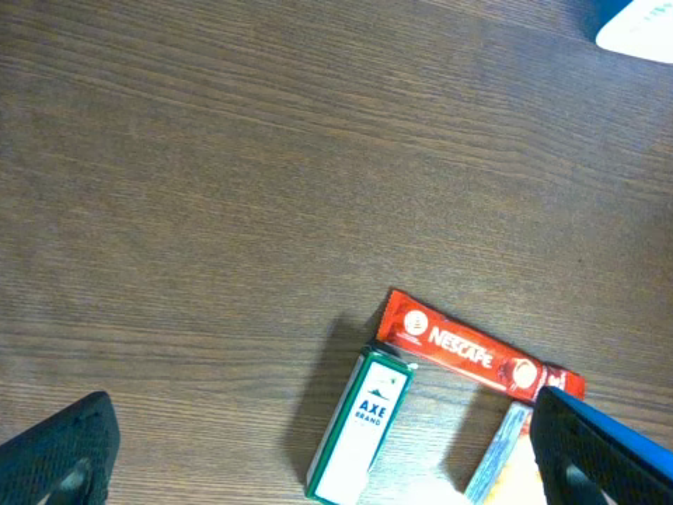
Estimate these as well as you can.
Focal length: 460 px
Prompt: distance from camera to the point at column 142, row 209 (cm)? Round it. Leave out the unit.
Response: 27

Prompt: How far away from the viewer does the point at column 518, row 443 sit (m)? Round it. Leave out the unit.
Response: 0.29

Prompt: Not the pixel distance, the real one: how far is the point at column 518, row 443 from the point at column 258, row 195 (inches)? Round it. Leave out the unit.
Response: 9

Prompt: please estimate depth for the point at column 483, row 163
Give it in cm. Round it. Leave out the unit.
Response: 32

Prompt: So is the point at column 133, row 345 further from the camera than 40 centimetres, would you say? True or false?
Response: false

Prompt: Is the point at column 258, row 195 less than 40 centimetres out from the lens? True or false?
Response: true

